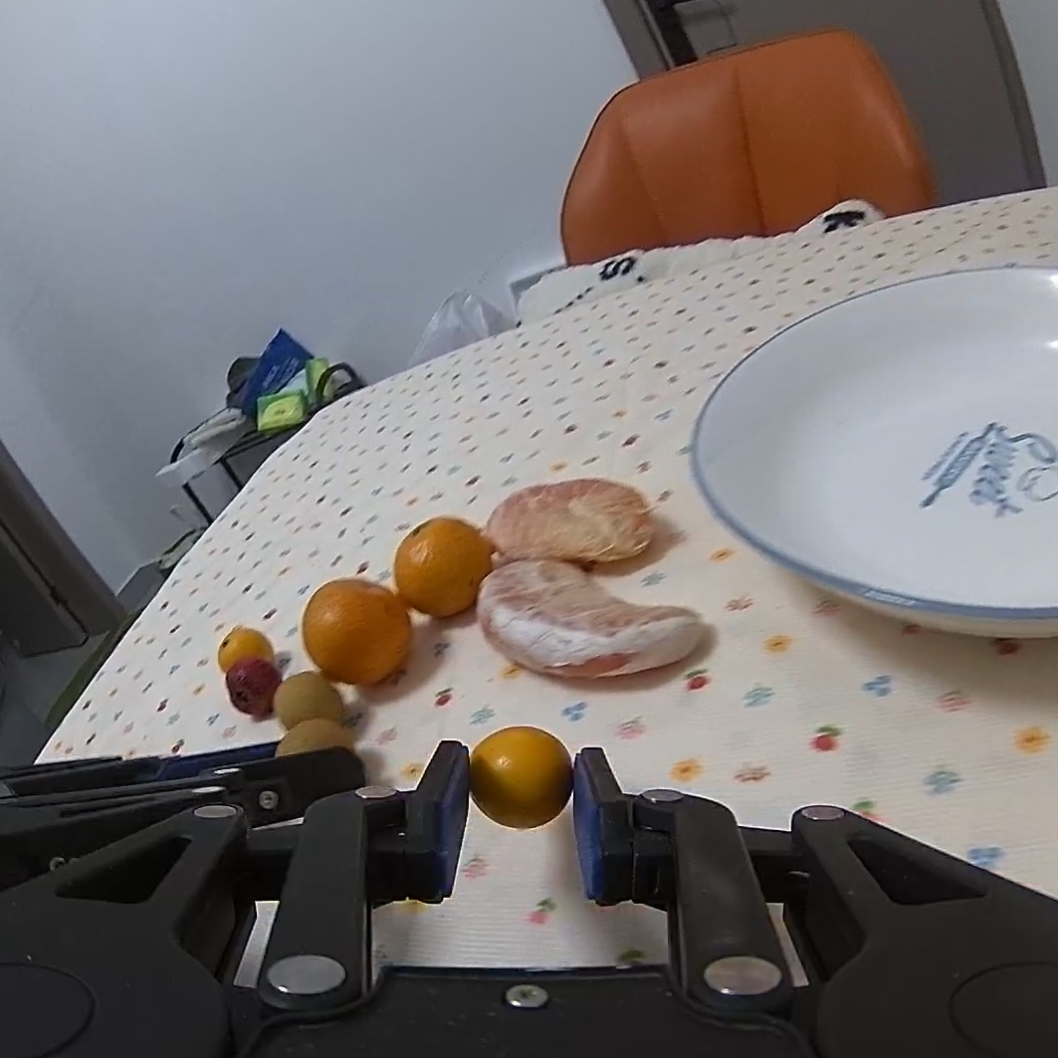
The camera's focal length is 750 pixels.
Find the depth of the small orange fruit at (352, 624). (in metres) Roughly 0.256 metres.
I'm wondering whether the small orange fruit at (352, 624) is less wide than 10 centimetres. Yes.
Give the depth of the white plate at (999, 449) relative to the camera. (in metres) Roughly 0.216 metres.
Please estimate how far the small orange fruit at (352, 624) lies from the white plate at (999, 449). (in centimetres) Roughly 23.5 centimetres.
